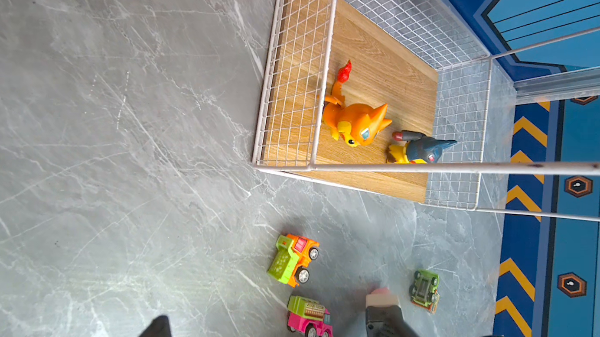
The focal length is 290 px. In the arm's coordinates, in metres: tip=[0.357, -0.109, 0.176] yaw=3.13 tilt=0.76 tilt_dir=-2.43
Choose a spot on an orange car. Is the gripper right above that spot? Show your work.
Orange car: pixel (294, 260)
Where the gripper would land: (153, 236)
Gap right in the picture ≈ 0.119 m
Gap up in the picture ≈ -0.031 m
Picture right, in the arm's axes = (cos(yaw), sin(yaw)) = (cos(3.13), sin(3.13)) = (-1.000, 0.012)
Picture up, in the arm's axes = (-sin(yaw), cos(yaw)) = (-0.012, -1.000)
Move = gap right * picture right + gap up * picture up = 0.119 * (-1.000, 0.012) + (-0.031) * (-0.012, -1.000) = (-0.119, 0.032) m
Target = tip + move = (0.357, -0.109) + (-0.119, 0.032) = (0.238, -0.077) m
Length of the move = sqrt((-0.119)^2 + 0.032^2) = 0.123 m
Lined up (within 0.02 m)? 0.123 >= 0.02, so no
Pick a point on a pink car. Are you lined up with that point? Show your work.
Pink car: pixel (309, 318)
Where the gripper would land: (153, 236)
Gap right in the picture ≈ 0.141 m
Gap up in the picture ≈ -0.089 m
Picture right, in the arm's axes = (cos(yaw), sin(yaw)) = (cos(3.13), sin(3.13)) = (-1.000, 0.012)
Picture up, in the arm's axes = (-sin(yaw), cos(yaw)) = (-0.012, -1.000)
Move = gap right * picture right + gap up * picture up = 0.141 * (-1.000, 0.012) + (-0.089) * (-0.012, -1.000) = (-0.140, 0.091) m
Target = tip + move = (0.357, -0.109) + (-0.140, 0.091) = (0.217, -0.018) m
Length of the move = sqrt((-0.140)^2 + 0.091^2) = 0.167 m
Lined up (within 0.02 m)? 0.167 >= 0.02, so no
